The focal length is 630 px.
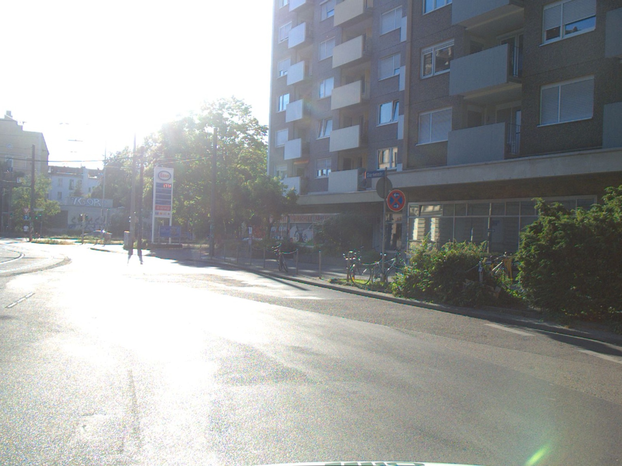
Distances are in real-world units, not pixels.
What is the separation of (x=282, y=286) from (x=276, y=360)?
1167 cm

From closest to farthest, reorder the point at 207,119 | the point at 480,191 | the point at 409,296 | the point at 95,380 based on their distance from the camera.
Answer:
the point at 95,380, the point at 409,296, the point at 480,191, the point at 207,119

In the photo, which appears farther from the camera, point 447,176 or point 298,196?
point 298,196

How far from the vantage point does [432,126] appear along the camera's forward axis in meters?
27.3

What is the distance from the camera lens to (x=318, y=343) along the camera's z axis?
8934 mm

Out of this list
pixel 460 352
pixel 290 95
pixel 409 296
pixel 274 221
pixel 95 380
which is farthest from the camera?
pixel 290 95

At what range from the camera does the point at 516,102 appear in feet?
81.4

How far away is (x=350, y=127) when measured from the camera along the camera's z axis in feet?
135

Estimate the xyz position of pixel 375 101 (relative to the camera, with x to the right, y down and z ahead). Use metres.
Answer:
(4.15, -8.08, 40.12)

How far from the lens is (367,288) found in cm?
1834

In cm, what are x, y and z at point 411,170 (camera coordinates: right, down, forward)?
(416, -248, 2595)

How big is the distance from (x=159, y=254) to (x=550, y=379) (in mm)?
42166

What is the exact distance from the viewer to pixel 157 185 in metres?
59.8

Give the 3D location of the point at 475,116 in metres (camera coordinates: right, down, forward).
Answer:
(6.92, -4.67, 26.10)

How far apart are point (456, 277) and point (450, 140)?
11.5 metres

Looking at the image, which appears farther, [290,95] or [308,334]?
[290,95]

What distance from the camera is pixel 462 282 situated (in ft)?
48.6

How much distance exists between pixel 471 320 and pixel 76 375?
7.86 metres

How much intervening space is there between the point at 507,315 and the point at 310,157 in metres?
35.7

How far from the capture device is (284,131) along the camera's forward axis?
167 ft

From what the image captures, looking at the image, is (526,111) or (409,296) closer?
(409,296)

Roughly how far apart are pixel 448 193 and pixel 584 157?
7.85 meters

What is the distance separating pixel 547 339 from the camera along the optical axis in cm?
985
